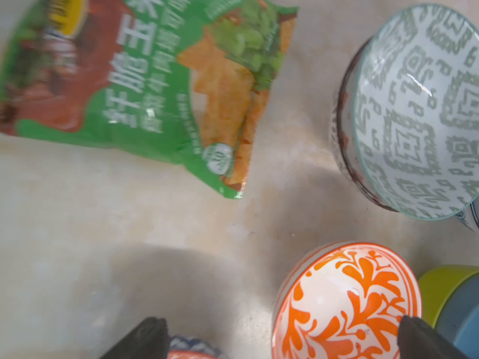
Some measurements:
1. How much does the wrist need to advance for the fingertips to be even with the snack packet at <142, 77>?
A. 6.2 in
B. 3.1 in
B
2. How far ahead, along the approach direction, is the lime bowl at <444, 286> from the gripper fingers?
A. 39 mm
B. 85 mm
B
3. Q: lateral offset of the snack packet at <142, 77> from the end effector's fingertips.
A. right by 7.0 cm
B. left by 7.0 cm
B
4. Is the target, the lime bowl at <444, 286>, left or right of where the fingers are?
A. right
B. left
A
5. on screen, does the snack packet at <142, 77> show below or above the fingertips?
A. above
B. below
A
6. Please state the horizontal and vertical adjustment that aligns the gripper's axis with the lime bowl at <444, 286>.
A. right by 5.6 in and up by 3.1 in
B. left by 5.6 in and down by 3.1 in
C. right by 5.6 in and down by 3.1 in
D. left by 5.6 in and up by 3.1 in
C
